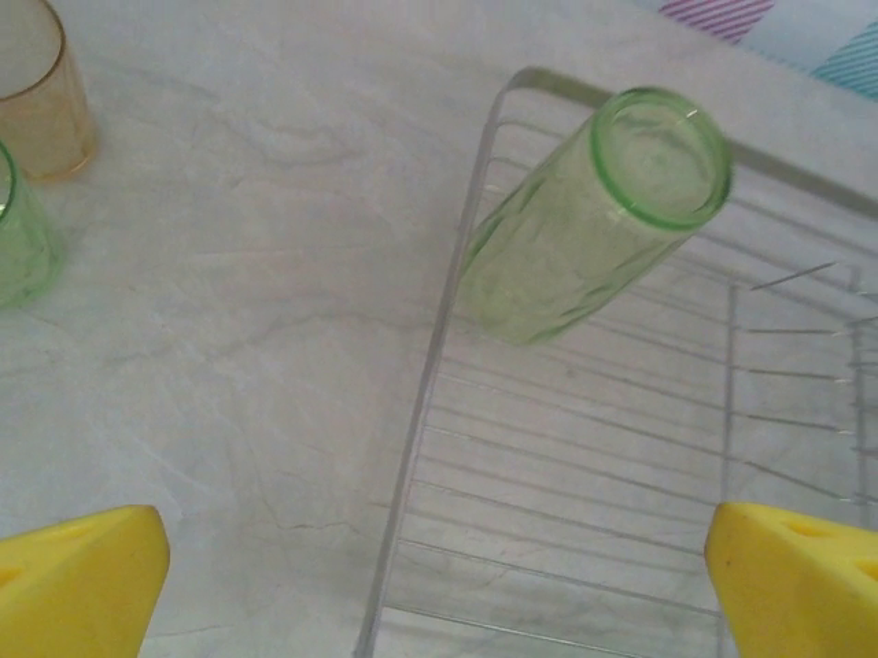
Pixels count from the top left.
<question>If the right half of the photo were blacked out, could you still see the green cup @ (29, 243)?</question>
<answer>yes</answer>
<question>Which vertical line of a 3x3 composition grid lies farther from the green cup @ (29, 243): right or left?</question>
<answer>right</answer>
